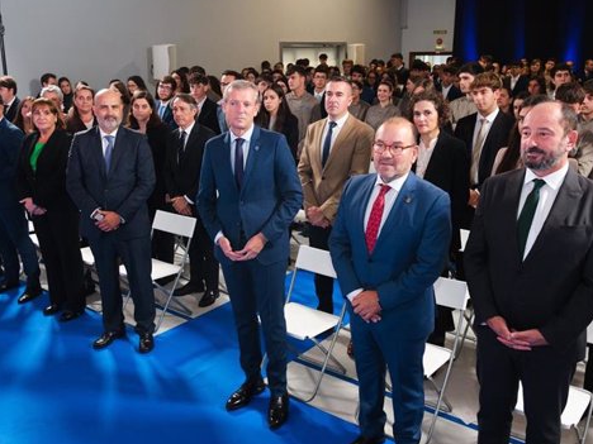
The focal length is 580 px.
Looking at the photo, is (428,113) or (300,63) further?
(300,63)

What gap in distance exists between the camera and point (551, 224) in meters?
2.31

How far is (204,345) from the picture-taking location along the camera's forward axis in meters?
4.29

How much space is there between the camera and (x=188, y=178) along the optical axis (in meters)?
4.90

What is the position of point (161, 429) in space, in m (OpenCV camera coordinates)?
(-0.78, 1.19, 3.33)

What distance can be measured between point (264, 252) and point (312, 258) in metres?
0.72

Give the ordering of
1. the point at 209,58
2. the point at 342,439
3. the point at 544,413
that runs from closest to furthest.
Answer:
the point at 544,413 → the point at 342,439 → the point at 209,58

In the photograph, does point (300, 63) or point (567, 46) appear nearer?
point (300, 63)

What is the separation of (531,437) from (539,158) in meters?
1.19

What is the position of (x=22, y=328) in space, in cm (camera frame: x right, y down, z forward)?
(-217, 84, 453)

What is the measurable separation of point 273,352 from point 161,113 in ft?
12.9

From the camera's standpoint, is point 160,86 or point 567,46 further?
point 567,46

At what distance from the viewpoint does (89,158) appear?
13.0 ft

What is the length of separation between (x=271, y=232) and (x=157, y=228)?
5.90 ft

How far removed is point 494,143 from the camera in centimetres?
449

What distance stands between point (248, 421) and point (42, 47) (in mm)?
7687

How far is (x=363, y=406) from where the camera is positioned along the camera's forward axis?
3020 mm

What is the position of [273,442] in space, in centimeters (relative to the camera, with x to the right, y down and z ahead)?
(-13, 121, 320)

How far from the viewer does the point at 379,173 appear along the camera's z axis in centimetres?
270

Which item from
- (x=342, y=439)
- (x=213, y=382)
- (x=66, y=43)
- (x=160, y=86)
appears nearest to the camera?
(x=342, y=439)

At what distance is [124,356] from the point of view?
4.13 m

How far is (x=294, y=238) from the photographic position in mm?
6104

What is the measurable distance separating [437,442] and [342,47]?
13.6m
